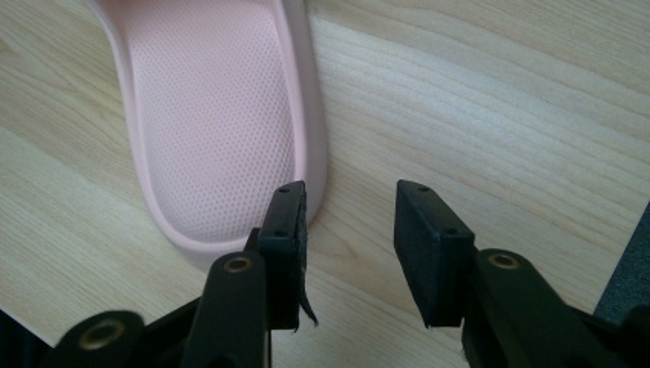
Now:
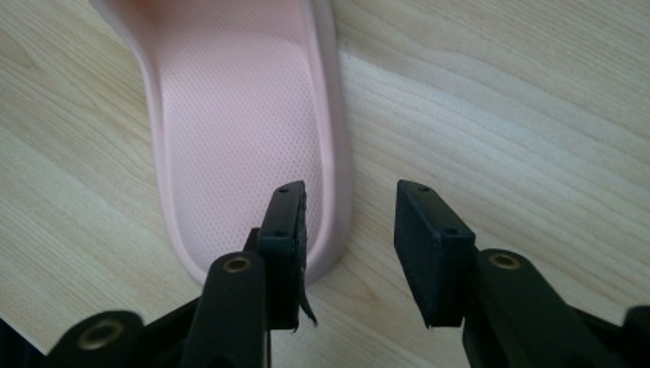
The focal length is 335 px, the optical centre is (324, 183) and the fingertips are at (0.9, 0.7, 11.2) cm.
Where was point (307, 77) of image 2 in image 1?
[274, 37]
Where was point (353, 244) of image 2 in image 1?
[330, 203]
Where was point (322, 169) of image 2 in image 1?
[294, 135]
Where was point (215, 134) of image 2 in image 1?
[186, 101]
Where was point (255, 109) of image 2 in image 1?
[224, 75]
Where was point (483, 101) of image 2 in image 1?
[455, 56]
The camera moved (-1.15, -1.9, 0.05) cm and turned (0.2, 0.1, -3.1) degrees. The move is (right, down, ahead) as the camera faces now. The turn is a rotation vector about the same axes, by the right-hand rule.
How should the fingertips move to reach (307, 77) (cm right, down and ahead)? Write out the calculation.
Match in image 1: (274, 37)
Lens distortion: small
Without the rotation = (274, 37) rotated by (-0.2, -0.1, 3.1) degrees = (281, 36)
Parallax in y = 36 - 77 = -41 px
Pixels from centre = 36 - 183 = -147 px
Depth = (focal length * move down - pixels from centre * move ahead) / parallax = (335 * (-1.9) - (-147) * 0.05) / (-41) = (-636.5 - (-7.35)) / (-41) = -629.15 / (-41) = 15.3 cm
Right of the camera = (x - centre x) * depth / focal length = (307 - 324) * 15.3 / 335 = -0.8 cm
Down from the camera = (y - centre y) * depth / focal length = (77 - 183) * 15.3 / 335 = -4.8 cm
From the fingertips = (right, down, depth) - fingertips = (-0.8, -4.8, 15.3) - (0.9, 0.7, 11.2) = (-1.7, -5.5, 4.1) cm
Between the fingers? no
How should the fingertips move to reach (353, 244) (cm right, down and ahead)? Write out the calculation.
Match in image 1: (330, 203)
Lens distortion: small
Without the rotation = (330, 203) rotated by (-0.2, -0.1, 3.1) degrees = (328, 204)
Parallax in y = 204 - 244 = -40 px
Pixels from centre = 204 - 183 = 21 px
Depth = (focal length * move down - pixels from centre * move ahead) / parallax = (335 * (-1.9) - 21 * 0.05) / (-40) = (-636.5 - 1.05) / (-40) = -637.55 / (-40) = 15.9 cm
Right of the camera = (x - centre x) * depth / focal length = (353 - 324) * 15.9 / 335 = 1.4 cm
Down from the camera = (y - centre y) * depth / focal length = (244 - 183) * 15.9 / 335 = 2.9 cm
From the fingertips = (right, down, depth) - fingertips = (1.4, 2.9, 15.9) - (0.9, 0.7, 11.2) = (0.5, 2.2, 4.7) cm
Between the fingers? no
